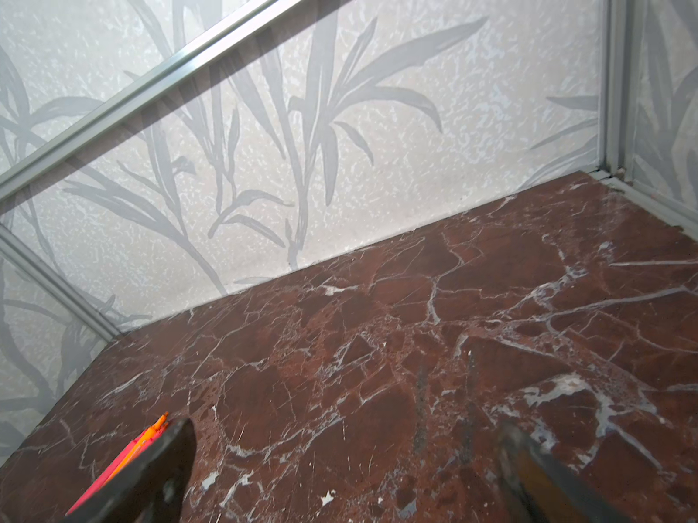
how far away is the surface at x=104, y=70 from the surface at x=395, y=62
48.7 centimeters
how far away is the surface at x=85, y=105 from the surface at x=527, y=452
74.7 centimeters
how far away is the surface at x=315, y=115 from the surface at x=463, y=312
38.5 centimeters
How far is the surface at x=85, y=105 from me, looking through this camera?
51.5 centimeters
the surface at x=527, y=452 vs the surface at x=395, y=62, which is further away
the surface at x=395, y=62
does the surface at x=463, y=312 sit closer to the lens than the surface at x=457, y=492 does
Return a boolean.
false
Need depth of the surface at x=104, y=70 from the camera.
48.6 centimeters
Less than 40 centimeters from the camera: is that where the surface at x=315, y=115 is? Return a boolean.
false
